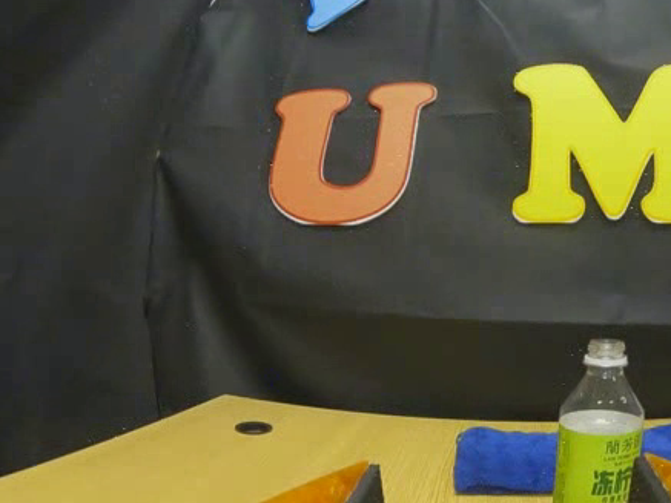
[INFO] the spot at column 513, row 178 vs the spot at column 329, row 215 closest: spot at column 513, row 178
[INFO] Euclidean the spot at column 544, row 301–the spot at column 125, row 39 (meters): 0.943
[INFO] the spot at column 125, row 39 minus the spot at column 214, row 454 depth (meters): 0.304
[INFO] distance between the spot at column 648, row 399 and the spot at column 214, row 454 (meters): 0.590
[INFO] farthest of the spot at column 241, row 480 and the spot at column 648, row 399: spot at column 648, row 399
[INFO] the spot at column 544, row 301 z distance from camera (meters): 0.619
